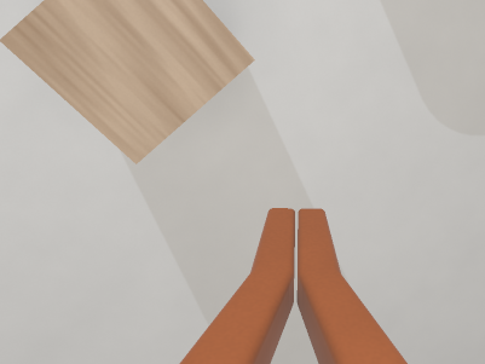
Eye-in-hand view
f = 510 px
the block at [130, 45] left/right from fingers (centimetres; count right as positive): -5.9
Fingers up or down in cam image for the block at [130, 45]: up
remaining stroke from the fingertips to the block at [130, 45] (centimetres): 7.1
